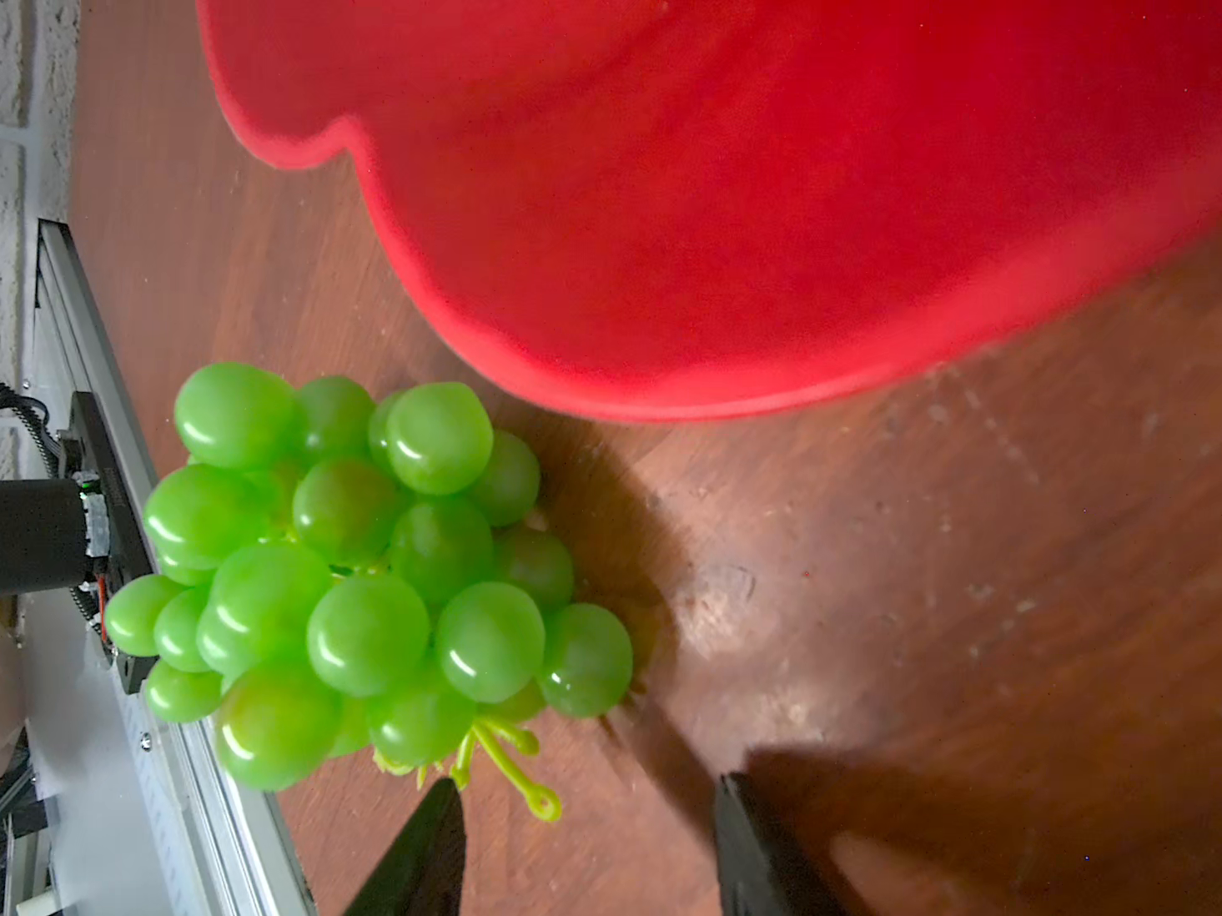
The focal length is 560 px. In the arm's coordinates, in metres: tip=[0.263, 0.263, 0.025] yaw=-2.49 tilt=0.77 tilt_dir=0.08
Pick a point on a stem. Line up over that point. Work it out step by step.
Stem: at (515, 772)
Spot straight below the gripper: (644, 760)
Gap right in the picture ≈ -0.027 m
Gap up in the picture ≈ -0.008 m
Picture right, in the arm's axes = (cos(yaw), sin(yaw)) = (cos(-2.49), sin(-2.49)) = (-0.795, -0.606)
Picture up, in the arm's axes = (-sin(yaw), cos(yaw)) = (0.606, -0.795)
Move = gap right * picture right + gap up * picture up = -0.027 * (-0.795, -0.606) + (-0.008) * (0.606, -0.795) = (0.017, 0.023) m
Target = tip + move = (0.263, 0.263) + (0.017, 0.023) = (0.280, 0.286) m
Distance to move = sqrt(0.017^2 + 0.023^2) = 0.029 m
Already lined up (within 0.02 m)? 0.029 >= 0.02, so no
